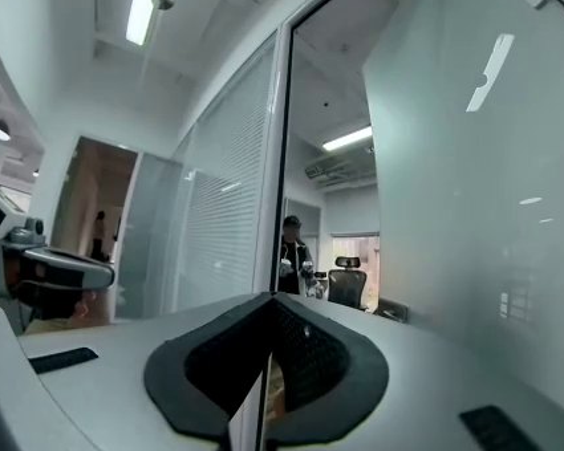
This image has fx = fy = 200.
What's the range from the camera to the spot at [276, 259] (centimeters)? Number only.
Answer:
58.9
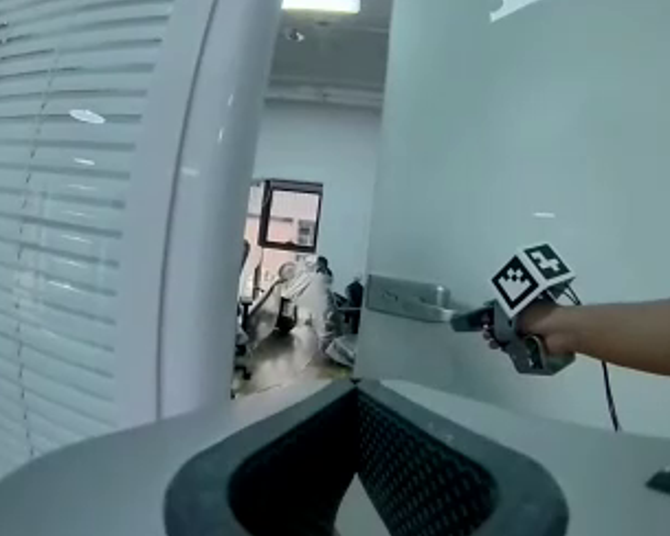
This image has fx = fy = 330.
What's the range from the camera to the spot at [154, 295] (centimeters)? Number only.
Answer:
21.1
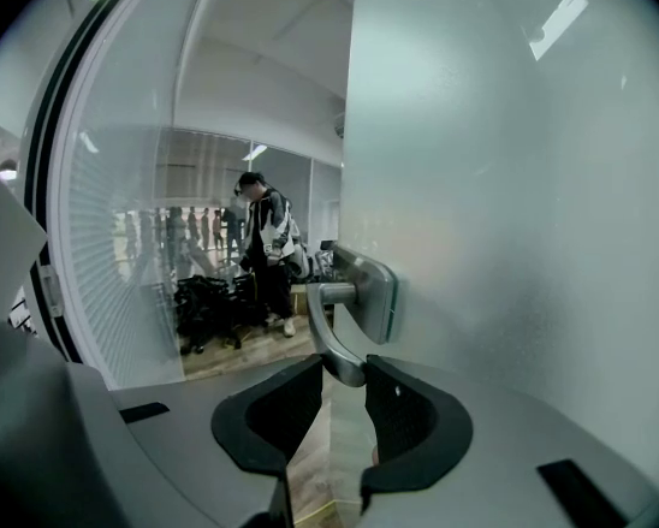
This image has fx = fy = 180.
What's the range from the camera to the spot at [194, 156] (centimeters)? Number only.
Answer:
196.7
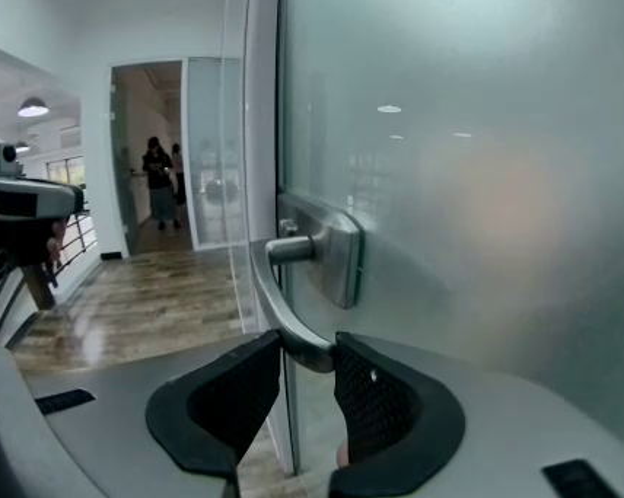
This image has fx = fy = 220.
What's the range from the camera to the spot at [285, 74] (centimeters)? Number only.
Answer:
21.9
